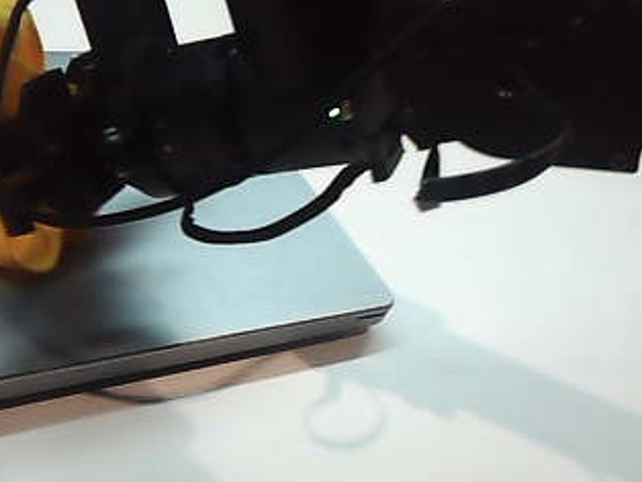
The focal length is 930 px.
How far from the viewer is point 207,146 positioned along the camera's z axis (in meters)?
0.345

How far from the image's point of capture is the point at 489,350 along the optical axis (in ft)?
1.716

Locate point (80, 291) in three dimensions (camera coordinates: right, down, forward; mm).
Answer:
(-107, 22, 405)

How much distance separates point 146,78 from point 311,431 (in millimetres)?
182

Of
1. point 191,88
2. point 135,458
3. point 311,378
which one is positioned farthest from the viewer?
point 311,378

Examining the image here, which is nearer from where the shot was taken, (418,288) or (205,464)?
(205,464)

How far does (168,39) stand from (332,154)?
77mm

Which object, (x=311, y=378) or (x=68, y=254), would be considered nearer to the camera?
(x=68, y=254)

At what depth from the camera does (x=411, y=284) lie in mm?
540

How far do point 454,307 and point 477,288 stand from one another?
2.7cm

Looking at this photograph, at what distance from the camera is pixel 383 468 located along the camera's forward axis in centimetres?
42.8

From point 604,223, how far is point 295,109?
1.345ft

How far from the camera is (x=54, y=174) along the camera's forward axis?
0.349 meters

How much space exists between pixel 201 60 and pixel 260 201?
17.3 centimetres

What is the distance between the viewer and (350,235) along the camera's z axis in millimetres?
552

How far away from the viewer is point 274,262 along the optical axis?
1.551 feet

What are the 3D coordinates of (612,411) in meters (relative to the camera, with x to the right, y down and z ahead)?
(0.156, 0.092, 0.524)

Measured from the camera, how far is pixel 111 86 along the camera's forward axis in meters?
0.340

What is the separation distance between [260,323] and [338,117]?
0.140 m

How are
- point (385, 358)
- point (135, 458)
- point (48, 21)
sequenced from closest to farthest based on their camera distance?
point (135, 458), point (385, 358), point (48, 21)

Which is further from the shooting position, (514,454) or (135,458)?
(514,454)

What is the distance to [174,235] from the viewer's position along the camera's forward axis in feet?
1.505

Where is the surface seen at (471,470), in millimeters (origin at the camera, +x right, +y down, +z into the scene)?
(70, 109, 449)
